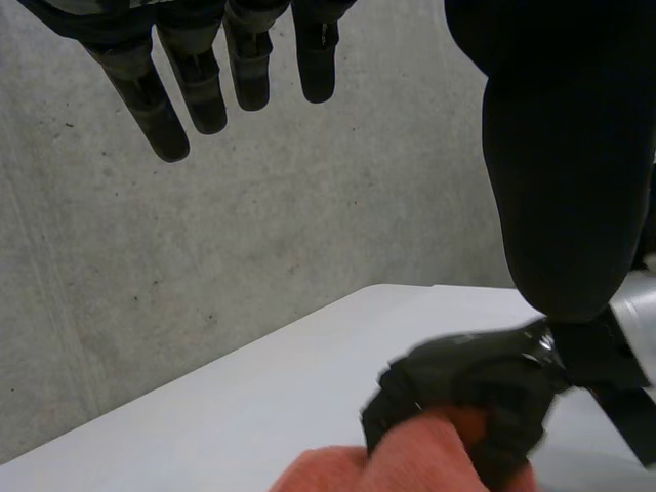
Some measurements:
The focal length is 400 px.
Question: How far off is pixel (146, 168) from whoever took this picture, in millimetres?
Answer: 649 mm

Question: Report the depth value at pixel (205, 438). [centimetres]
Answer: 48.1 cm

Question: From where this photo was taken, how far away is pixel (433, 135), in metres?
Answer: 1.231 m

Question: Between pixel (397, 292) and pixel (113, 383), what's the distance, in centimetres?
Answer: 56.8 cm

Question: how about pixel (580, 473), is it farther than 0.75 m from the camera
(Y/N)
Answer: N

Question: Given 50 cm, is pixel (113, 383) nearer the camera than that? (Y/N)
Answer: N

